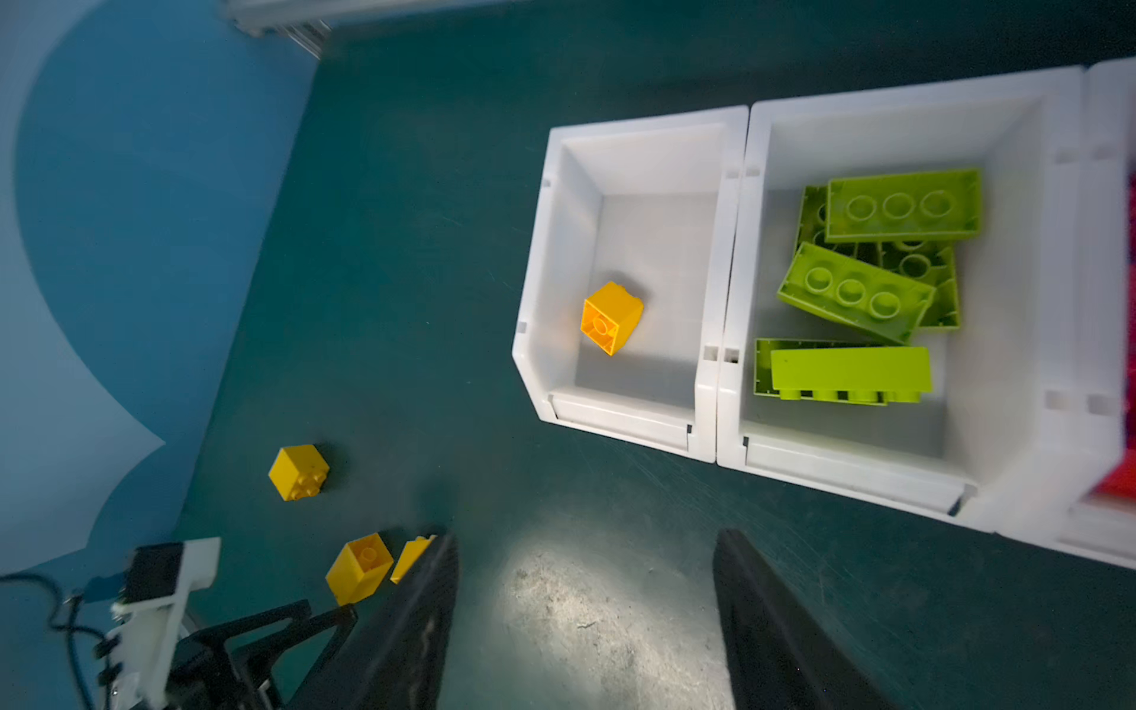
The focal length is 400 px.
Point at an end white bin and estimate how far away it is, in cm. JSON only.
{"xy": [641, 183], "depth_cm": 28.5}
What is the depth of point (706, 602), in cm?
25.2
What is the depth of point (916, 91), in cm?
17.5
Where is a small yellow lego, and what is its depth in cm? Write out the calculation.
Location: (297, 474)
Edges: (270, 477), (328, 466)
Span in pixels = √((328 − 270)² + (477 − 466)²) = 59 px
Real span ≈ 5.6 cm
Distance = focal length × real span / span in pixels = 400 × 5.6 / 59 = 38.0 cm
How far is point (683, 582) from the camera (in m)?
0.259
